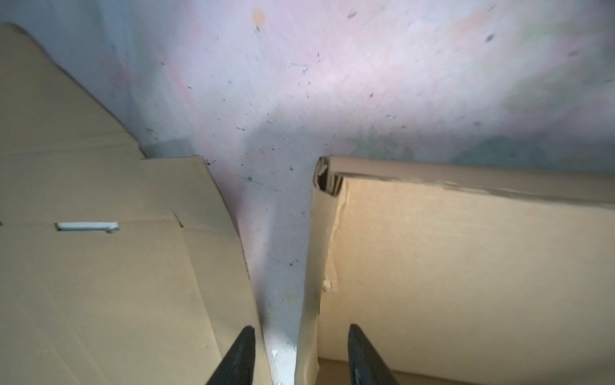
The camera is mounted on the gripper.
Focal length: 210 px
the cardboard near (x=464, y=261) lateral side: Right.
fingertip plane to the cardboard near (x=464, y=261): 4.0 cm.
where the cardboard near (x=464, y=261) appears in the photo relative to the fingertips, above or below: Above.
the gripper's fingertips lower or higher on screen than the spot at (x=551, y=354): Higher.
